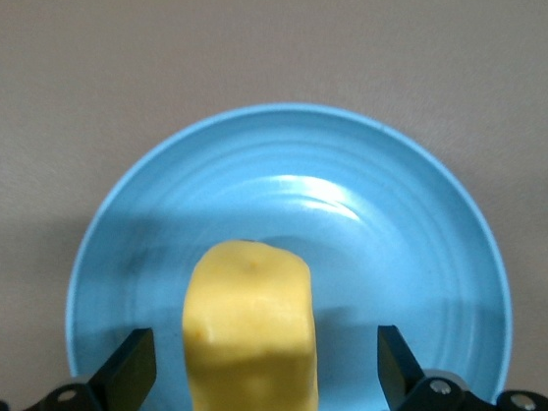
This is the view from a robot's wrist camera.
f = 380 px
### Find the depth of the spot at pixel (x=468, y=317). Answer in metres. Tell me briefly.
Somewhere near 0.172m.

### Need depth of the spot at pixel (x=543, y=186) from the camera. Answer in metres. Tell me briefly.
0.183m.

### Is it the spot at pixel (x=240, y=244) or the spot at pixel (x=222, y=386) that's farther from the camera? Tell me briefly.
The more distant is the spot at pixel (x=240, y=244).

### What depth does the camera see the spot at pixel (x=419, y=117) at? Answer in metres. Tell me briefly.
Roughly 0.186m.

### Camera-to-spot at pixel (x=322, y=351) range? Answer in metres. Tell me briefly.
Estimated at 0.186m.

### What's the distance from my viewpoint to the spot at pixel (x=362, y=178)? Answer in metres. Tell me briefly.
The camera is 0.180m from the spot at pixel (x=362, y=178).

